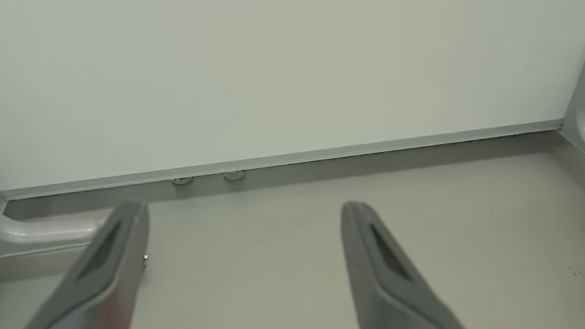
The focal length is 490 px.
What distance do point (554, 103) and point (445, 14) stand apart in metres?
0.271

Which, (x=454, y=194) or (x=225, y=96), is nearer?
(x=225, y=96)

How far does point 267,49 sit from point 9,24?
13.24 inches

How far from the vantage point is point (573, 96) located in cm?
83.0

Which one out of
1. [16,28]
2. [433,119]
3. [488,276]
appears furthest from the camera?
[433,119]

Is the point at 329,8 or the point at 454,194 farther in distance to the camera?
the point at 454,194

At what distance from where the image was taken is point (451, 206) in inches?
31.53

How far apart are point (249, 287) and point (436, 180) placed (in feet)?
1.251

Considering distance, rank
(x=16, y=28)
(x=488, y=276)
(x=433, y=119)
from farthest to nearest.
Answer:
(x=433, y=119), (x=488, y=276), (x=16, y=28)

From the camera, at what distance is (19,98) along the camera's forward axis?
0.634m

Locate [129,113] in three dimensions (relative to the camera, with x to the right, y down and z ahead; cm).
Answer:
(-23.4, -7.6, 68.3)

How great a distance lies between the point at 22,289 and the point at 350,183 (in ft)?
1.815

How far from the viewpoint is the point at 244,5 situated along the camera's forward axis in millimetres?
633

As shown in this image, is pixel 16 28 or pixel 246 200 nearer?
pixel 16 28

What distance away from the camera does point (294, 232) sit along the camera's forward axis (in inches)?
29.81

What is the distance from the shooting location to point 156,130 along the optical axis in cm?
71.0

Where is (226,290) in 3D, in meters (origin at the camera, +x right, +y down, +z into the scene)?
(-0.091, 0.176, 0.663)

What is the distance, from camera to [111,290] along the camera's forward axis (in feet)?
0.261

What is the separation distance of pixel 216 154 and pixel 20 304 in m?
0.364

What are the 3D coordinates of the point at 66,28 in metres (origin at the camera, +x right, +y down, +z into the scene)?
(-0.287, -0.177, 0.596)

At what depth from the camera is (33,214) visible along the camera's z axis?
30.36 inches

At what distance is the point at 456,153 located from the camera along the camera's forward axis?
91.6cm

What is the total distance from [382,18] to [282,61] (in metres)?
0.146
